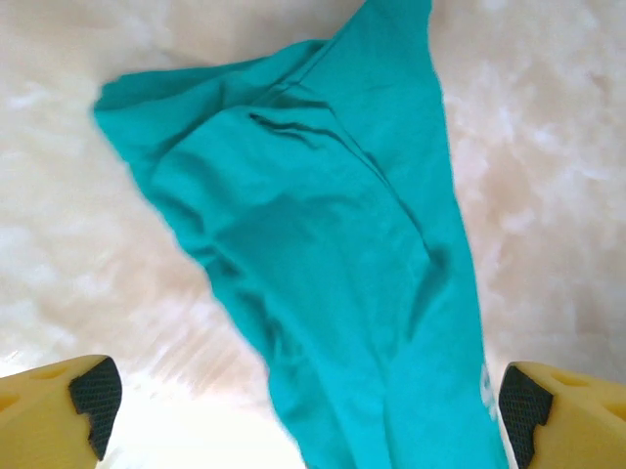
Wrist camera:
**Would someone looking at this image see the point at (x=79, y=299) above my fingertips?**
Yes.

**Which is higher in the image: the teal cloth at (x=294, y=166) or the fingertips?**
In the image, the teal cloth at (x=294, y=166) appears higher than the fingertips.

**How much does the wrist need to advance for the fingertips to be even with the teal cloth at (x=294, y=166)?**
12.5 centimeters in the pointing direction.

